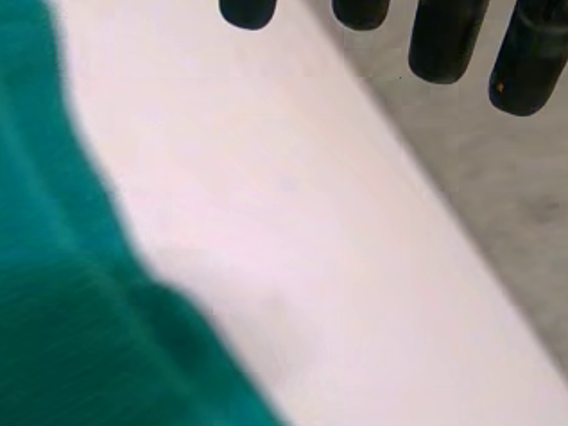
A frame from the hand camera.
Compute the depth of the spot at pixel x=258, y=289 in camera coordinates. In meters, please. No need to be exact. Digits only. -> 0.43
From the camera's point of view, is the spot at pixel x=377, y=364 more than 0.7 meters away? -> No.
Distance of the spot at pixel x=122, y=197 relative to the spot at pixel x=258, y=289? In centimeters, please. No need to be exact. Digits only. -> 10
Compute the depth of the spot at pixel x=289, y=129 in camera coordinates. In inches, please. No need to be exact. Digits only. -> 22
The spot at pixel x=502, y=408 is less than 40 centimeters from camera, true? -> No.
